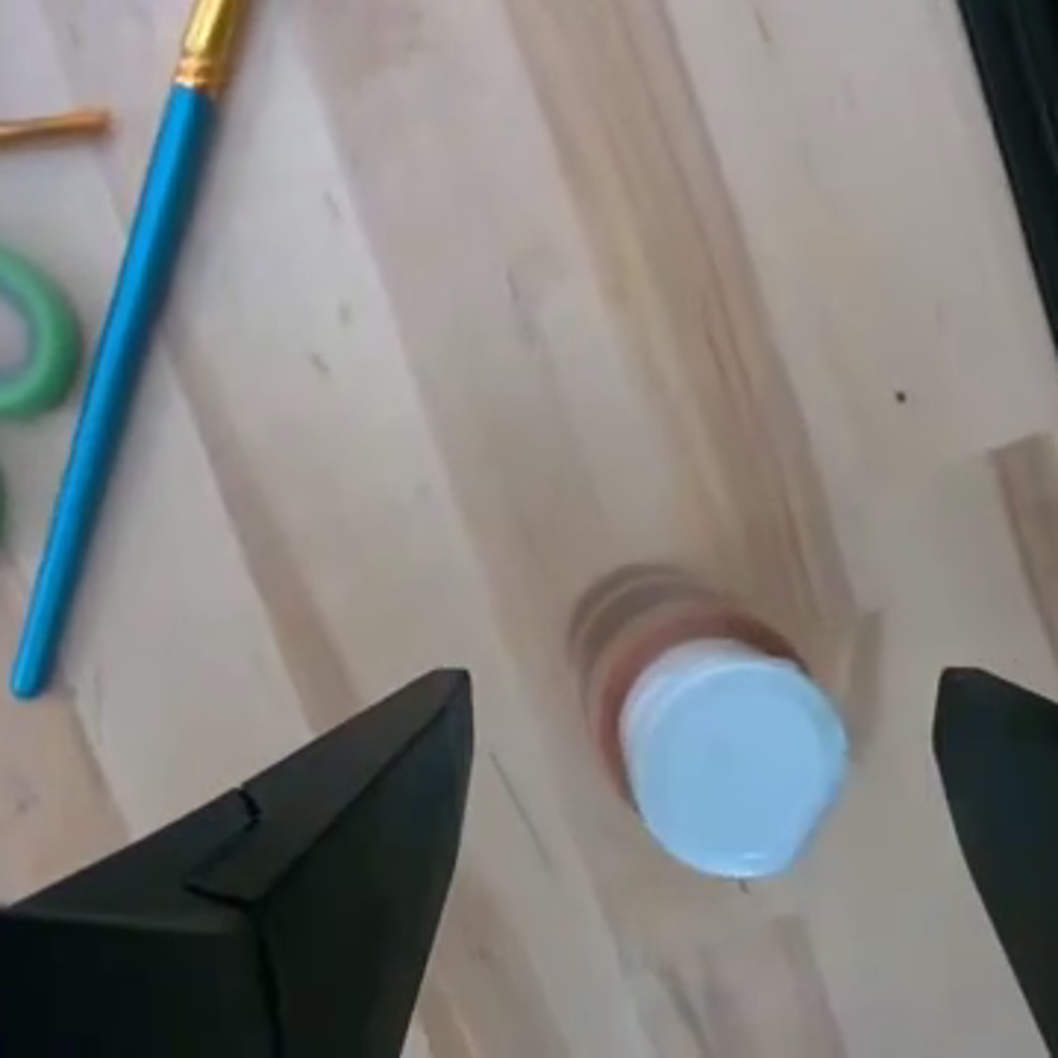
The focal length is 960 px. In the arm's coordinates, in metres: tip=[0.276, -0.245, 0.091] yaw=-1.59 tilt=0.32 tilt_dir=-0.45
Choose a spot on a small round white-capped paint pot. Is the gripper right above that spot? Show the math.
Small round white-capped paint pot: at (712, 753)
Where the gripper would land: (704, 694)
Offset right in the image ~ 0.001 m
Offset up in the image ~ -0.007 m
Image right, in the arm's axes = (cos(yaw), sin(yaw)) = (cos(-1.59), sin(-1.59)) = (-0.019, -1.000)
Image up, in the arm's axes = (-sin(yaw), cos(yaw)) = (1.000, -0.019)
Move = offset right * image right + offset up * image up = 0.001 * (-0.019, -1.000) + (-0.007) * (1.000, -0.019) = (-0.007, -0.001) m
Goal = tip + move = (0.276, -0.245) + (-0.007, -0.001) = (0.269, -0.246) m
Length of the move = sqrt((-0.007)**2 + (-0.001)**2) = 0.007 m
Lined up (within 0.02 m)? 0.007 < 0.02, so yes
